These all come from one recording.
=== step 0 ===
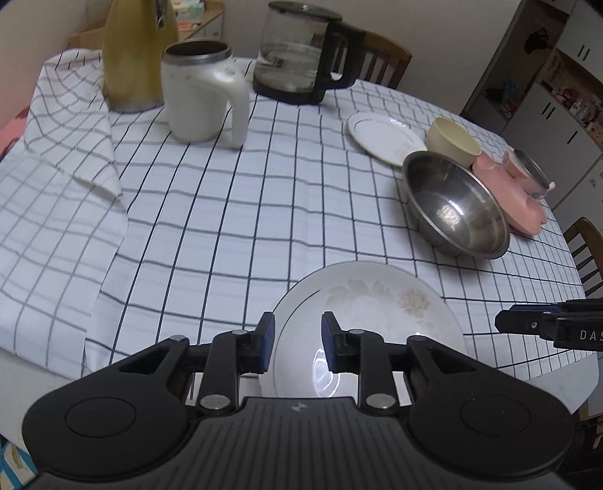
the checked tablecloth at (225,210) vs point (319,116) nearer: checked tablecloth at (225,210)
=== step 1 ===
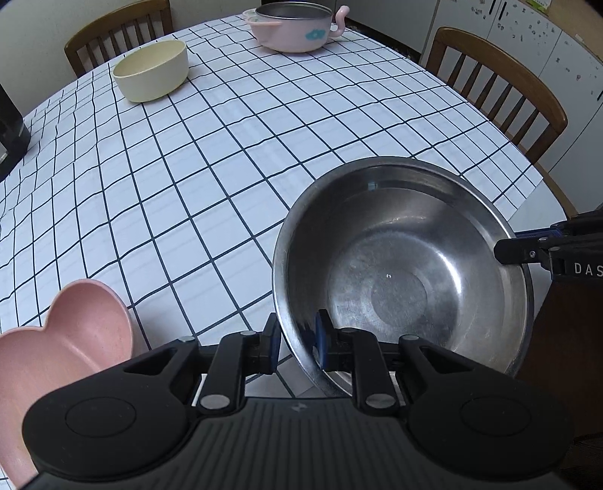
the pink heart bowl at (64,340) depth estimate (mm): 132
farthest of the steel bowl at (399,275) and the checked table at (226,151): checked table
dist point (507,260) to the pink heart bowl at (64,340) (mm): 311
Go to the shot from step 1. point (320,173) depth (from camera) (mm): 258
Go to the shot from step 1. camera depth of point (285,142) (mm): 275
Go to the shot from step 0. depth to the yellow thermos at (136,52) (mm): 289
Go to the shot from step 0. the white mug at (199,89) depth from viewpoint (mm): 280
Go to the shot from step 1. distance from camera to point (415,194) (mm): 199
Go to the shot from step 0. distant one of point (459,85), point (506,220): point (459,85)
